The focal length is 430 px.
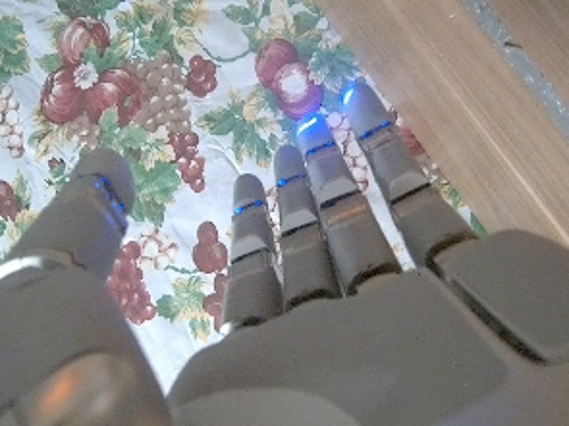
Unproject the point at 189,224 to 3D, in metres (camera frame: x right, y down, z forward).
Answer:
(-0.110, 0.012, 0.512)

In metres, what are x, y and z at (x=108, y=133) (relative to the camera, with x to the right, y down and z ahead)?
(-0.211, -0.088, 0.524)

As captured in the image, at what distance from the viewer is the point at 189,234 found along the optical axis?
51.2 cm

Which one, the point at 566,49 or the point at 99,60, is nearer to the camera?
the point at 566,49

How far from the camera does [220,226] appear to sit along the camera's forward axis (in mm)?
509

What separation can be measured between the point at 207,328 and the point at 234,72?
279mm

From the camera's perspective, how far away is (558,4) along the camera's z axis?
18.7cm

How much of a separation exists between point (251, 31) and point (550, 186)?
1.183ft

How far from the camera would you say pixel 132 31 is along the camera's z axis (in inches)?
20.63

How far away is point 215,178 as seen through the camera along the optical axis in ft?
1.677

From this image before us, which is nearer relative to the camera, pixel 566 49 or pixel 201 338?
pixel 566 49

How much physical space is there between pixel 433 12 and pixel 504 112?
3.11 inches

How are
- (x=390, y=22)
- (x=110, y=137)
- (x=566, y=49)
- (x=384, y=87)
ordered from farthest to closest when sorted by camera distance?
(x=110, y=137) → (x=384, y=87) → (x=390, y=22) → (x=566, y=49)

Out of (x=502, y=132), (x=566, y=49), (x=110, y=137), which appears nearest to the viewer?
(x=566, y=49)

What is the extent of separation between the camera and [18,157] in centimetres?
53.5

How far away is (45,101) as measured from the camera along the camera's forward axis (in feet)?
1.749

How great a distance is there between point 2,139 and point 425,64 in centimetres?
50.0

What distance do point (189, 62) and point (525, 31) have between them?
0.391 m

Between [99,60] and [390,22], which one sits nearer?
[390,22]

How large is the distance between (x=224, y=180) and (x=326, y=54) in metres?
0.182

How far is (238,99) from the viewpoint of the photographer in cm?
51.1

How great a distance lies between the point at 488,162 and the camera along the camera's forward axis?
0.361 m

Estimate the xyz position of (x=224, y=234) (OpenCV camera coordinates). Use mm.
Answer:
(-69, 22, 508)
